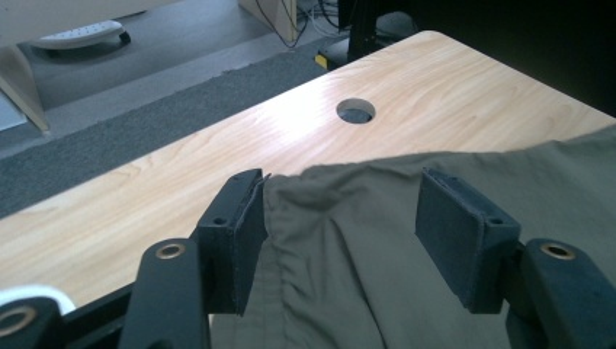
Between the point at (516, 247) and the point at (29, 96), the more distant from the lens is the point at (29, 96).
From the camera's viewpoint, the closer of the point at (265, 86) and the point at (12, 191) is the point at (12, 191).
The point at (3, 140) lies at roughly 118 centimetres from the camera.
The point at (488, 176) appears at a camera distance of 31 centimetres.
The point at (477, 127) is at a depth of 38 centimetres.
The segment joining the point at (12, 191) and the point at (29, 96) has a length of 42 centimetres.
